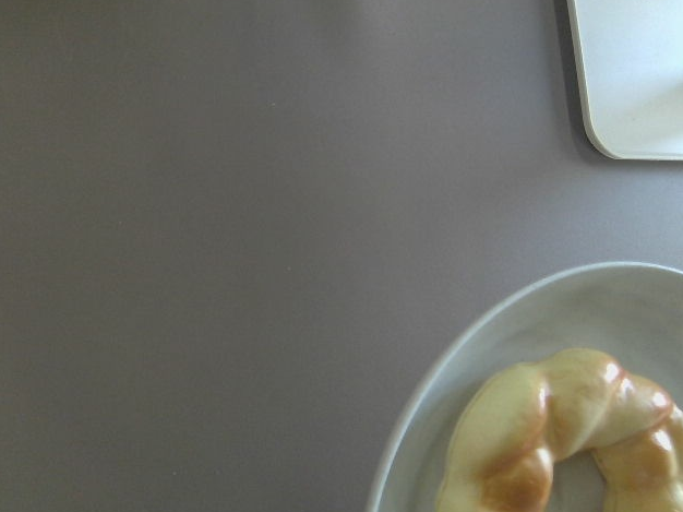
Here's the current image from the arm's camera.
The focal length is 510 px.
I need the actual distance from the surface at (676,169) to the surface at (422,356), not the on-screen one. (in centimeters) 31.6 centimeters.
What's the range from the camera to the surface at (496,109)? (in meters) 0.413 meters.
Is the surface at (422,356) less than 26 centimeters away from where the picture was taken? No.
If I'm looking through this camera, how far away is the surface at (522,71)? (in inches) 16.8 inches.
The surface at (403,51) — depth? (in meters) 0.391 meters.
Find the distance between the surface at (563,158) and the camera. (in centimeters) 42.9 centimeters.
